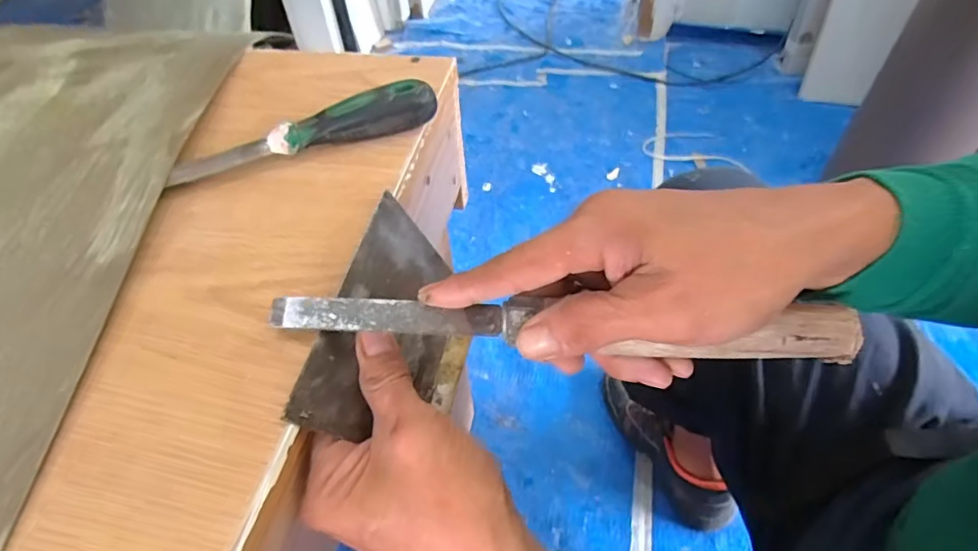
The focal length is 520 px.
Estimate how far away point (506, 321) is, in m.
0.248
